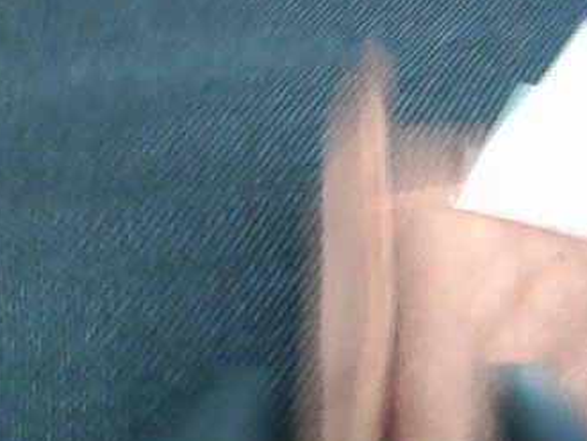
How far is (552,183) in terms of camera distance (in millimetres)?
201

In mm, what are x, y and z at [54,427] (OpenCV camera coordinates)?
(-44, 38, 169)

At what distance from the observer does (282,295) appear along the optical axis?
0.18 m

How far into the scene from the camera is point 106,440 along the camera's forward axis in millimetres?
167

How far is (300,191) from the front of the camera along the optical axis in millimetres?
196

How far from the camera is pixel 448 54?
0.22 metres

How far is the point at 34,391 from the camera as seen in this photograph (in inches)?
6.79

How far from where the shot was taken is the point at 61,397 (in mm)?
171

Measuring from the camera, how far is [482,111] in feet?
0.70

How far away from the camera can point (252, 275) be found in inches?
7.24
